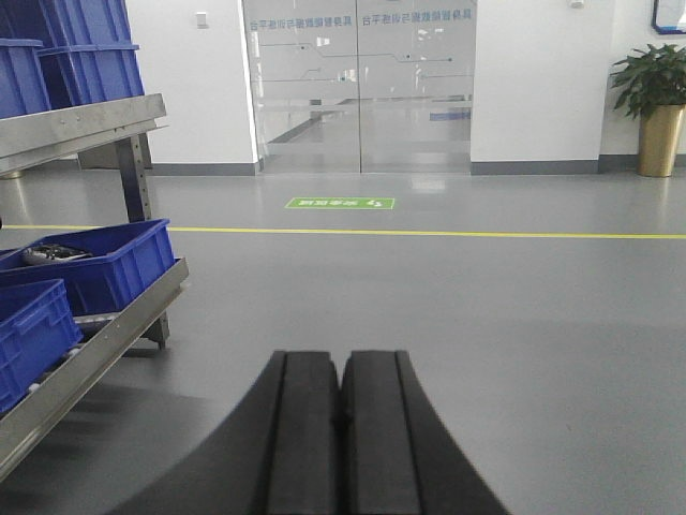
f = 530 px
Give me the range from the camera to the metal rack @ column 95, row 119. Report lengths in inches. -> The metal rack @ column 95, row 119 sits about 50.6 in away.
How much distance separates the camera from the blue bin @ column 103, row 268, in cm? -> 140.5 cm, roughly.
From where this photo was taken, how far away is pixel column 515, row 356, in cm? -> That's 188.0 cm.
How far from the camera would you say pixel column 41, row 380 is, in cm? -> The camera is 122.8 cm from pixel column 41, row 380.
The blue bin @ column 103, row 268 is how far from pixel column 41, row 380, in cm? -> Just about 29.2 cm.
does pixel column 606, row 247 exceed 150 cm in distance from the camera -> yes
